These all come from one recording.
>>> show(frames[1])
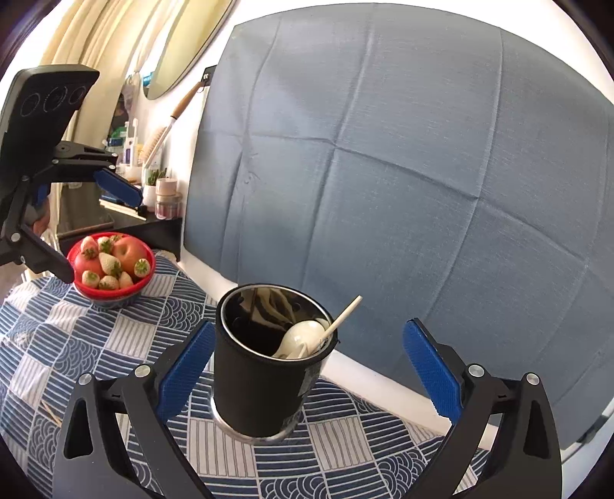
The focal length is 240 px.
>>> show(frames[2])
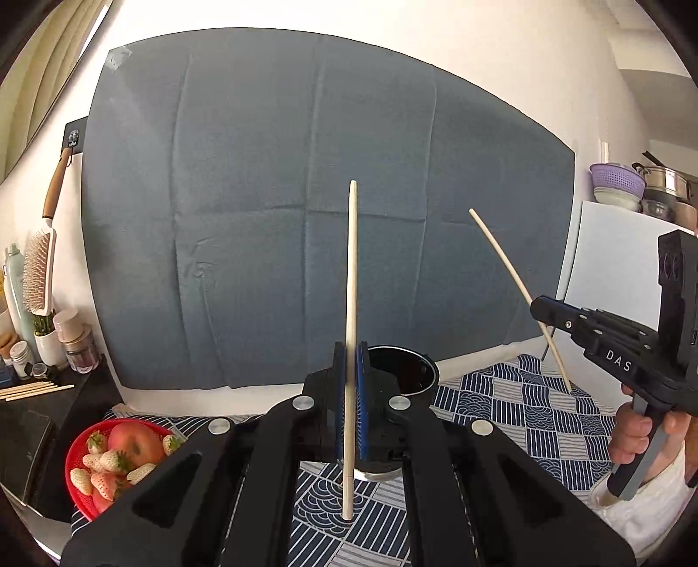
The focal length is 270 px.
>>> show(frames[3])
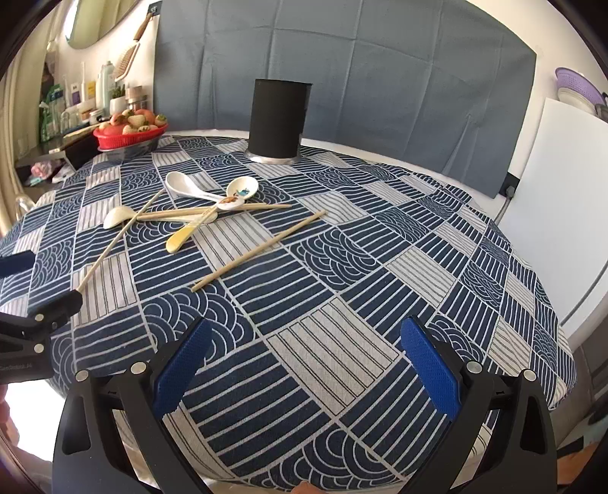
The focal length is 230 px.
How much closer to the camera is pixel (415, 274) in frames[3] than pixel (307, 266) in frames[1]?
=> 143 millimeters.
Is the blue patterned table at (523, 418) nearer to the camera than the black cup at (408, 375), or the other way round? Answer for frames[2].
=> The black cup.
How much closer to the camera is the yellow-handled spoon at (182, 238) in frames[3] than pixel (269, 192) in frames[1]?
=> 181 millimeters.
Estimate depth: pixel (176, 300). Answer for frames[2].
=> 352 millimeters.
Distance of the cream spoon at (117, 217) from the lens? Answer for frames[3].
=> 207 millimeters.
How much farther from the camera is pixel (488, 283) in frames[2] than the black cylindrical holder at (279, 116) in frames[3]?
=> 183 millimeters.
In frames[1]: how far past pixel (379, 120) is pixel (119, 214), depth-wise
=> 208 millimeters.
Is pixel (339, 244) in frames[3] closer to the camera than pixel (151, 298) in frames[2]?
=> Yep.
